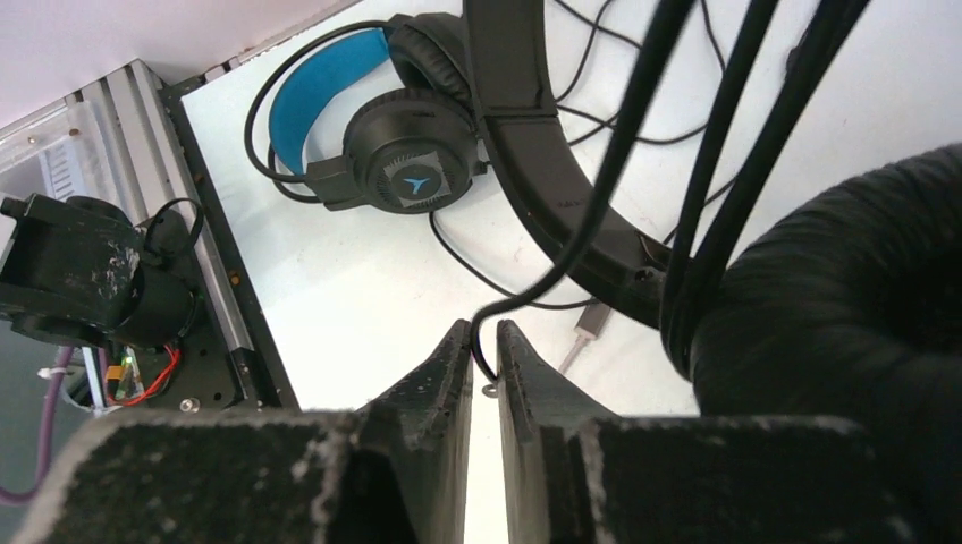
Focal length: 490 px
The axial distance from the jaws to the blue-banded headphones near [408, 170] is 0.196 m.
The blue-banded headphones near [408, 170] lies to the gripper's left.
